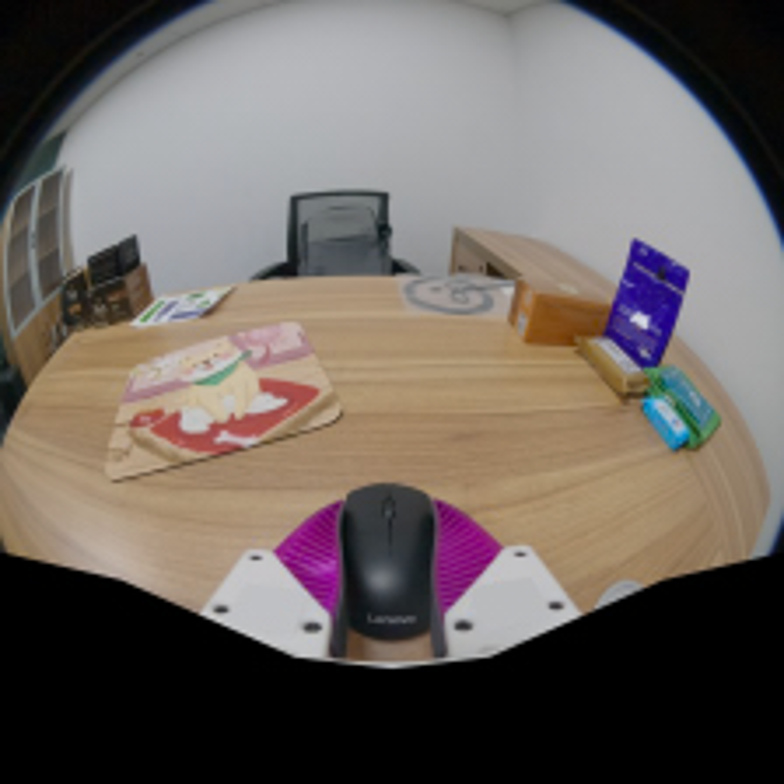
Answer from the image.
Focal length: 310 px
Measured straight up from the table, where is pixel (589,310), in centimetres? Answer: 6.0
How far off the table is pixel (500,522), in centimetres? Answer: 0.0
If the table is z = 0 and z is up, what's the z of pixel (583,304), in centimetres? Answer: 6.8
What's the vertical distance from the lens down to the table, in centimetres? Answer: 19.5
